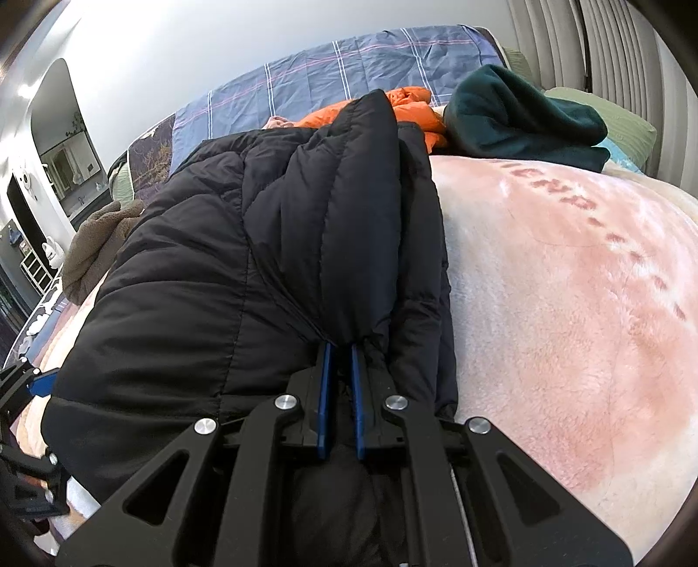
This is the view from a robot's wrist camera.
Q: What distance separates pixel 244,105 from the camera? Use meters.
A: Close to 0.899 m.
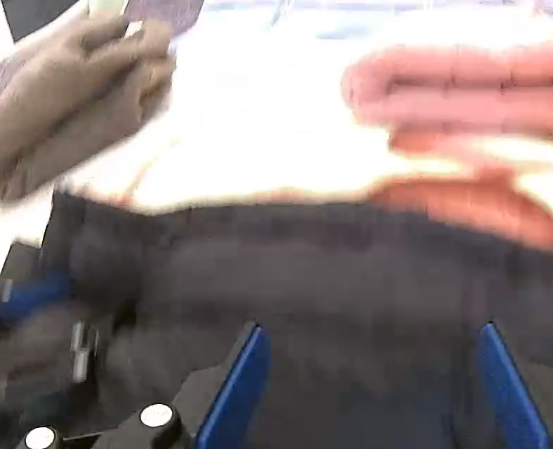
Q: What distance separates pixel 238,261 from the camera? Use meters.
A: Close to 0.227 m.
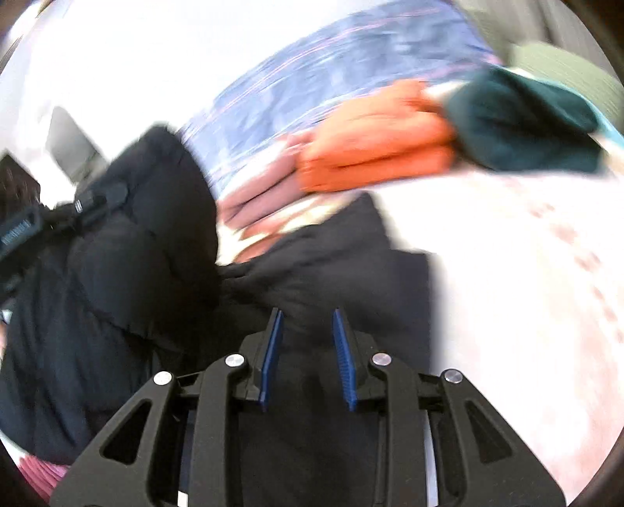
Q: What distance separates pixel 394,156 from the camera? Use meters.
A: Close to 0.278 m.
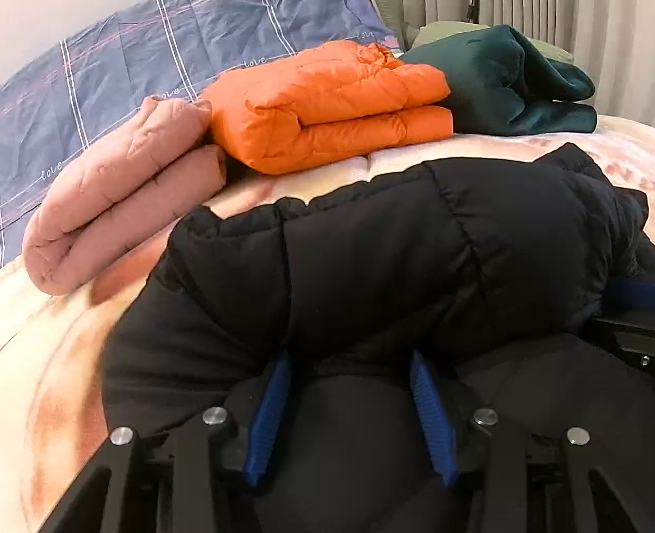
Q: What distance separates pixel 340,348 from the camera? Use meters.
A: Close to 0.112 m.
